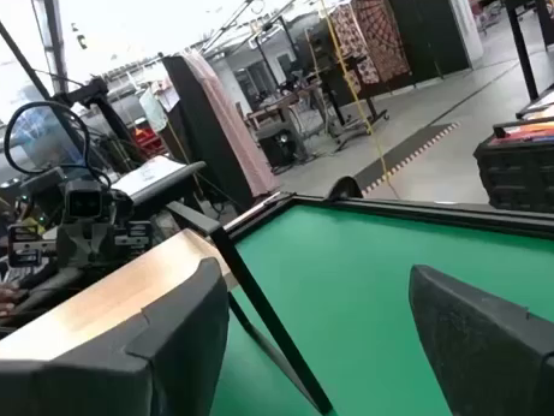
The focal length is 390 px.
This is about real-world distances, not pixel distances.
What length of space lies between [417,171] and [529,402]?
3.264m

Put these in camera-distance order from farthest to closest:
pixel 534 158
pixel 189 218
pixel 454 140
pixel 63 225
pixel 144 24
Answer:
1. pixel 144 24
2. pixel 454 140
3. pixel 534 158
4. pixel 63 225
5. pixel 189 218

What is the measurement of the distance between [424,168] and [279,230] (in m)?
2.636

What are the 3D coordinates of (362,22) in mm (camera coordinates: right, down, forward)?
(1083, -2354, 4940)

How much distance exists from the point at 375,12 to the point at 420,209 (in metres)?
5.121

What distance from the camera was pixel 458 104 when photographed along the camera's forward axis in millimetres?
4181

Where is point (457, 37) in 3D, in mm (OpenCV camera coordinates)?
(2220, -2095, 4754)

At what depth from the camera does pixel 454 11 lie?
4647 mm

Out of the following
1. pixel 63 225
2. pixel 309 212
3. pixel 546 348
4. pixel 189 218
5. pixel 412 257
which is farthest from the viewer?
pixel 309 212

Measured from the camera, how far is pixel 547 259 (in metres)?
0.347

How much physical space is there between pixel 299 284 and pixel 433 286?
43.5 centimetres

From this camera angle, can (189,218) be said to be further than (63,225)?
No

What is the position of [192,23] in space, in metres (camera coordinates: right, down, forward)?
(-0.949, -2.082, 4.443)

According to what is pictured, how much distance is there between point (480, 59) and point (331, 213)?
532.5 cm

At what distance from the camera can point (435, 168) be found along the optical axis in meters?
2.978

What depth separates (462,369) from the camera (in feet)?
0.260

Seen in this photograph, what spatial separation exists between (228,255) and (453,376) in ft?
0.562

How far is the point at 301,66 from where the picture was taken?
4.816 meters

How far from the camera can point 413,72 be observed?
5133 mm

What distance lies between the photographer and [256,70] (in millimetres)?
4809

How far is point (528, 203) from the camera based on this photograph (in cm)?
193.9

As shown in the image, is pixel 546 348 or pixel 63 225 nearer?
pixel 546 348

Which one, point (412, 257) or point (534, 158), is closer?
point (412, 257)
